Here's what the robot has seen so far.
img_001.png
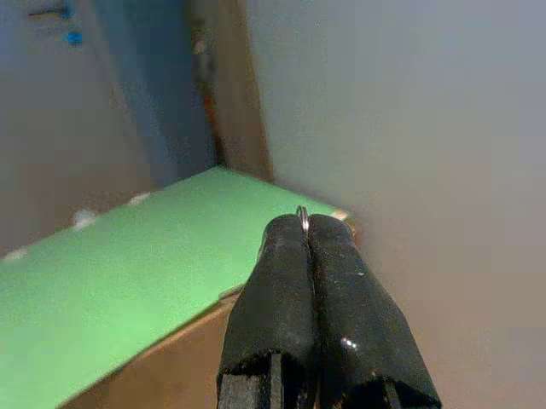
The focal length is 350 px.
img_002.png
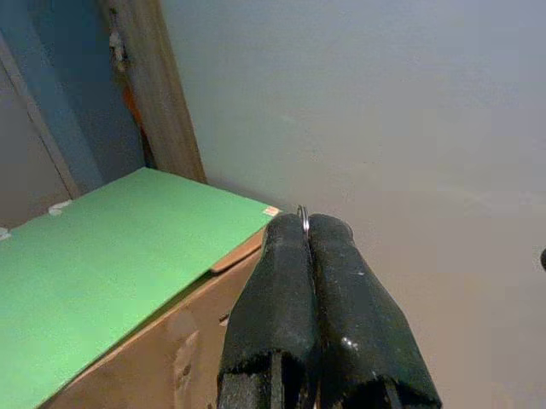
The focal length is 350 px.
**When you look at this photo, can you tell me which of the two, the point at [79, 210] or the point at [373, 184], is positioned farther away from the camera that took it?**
the point at [79, 210]

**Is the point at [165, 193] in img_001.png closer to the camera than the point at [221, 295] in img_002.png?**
no

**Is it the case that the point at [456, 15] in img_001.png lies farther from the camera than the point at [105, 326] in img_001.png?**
no

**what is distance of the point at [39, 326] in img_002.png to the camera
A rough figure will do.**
469 mm

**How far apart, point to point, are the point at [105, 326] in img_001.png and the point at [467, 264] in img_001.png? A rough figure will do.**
512 mm

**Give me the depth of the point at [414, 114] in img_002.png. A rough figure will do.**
422 mm

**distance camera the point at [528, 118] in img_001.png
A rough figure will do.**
373 mm

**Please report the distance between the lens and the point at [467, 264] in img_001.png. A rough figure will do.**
501 mm

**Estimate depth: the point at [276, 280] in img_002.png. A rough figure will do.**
64 mm

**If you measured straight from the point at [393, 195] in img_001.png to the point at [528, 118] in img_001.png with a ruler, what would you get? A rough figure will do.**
216 mm

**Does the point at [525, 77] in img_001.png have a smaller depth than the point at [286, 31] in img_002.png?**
yes

